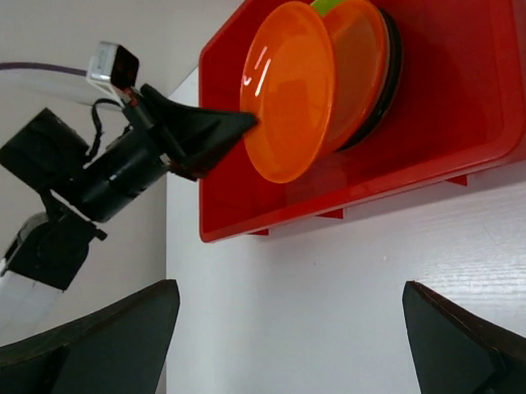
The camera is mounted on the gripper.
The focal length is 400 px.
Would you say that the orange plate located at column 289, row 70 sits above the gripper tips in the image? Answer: yes
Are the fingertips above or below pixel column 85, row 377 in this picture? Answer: above
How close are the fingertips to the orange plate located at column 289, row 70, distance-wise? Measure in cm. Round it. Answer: 28
